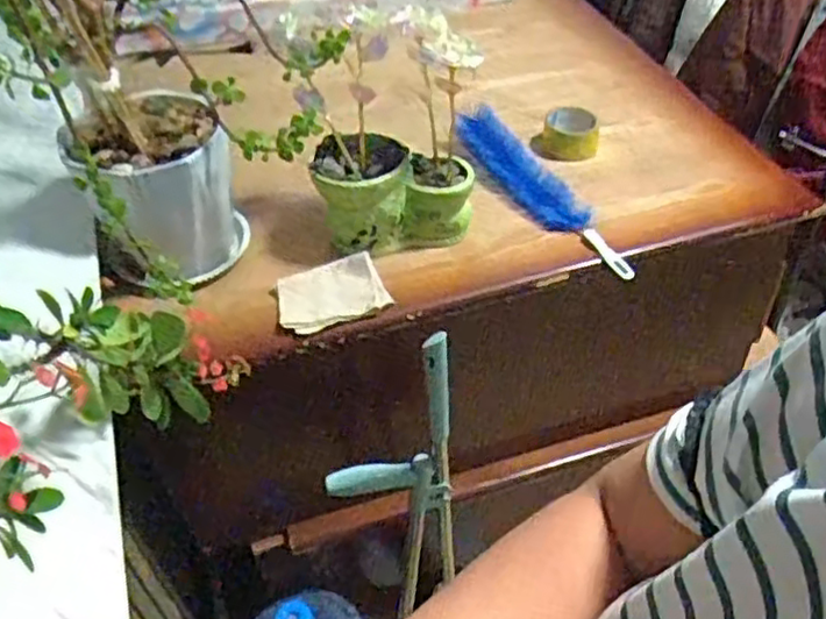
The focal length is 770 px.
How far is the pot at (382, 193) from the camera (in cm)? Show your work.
Opposite edges: (310, 177), (475, 177)
Actual size ≈ 21.6 cm
Size in the image = 475 − 310 = 165 px
Depth = focal length × actual size ÷ size in the image = 770 × 21.6 ÷ 165 = 100.8 cm
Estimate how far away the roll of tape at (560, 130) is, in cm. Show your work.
Opposite edges: (531, 139), (599, 139)
Actual size ≈ 10.5 cm
Size in the image = 599 − 531 = 68 px
Depth = focal length × actual size ÷ size in the image = 770 × 10.5 ÷ 68 = 118.9 cm
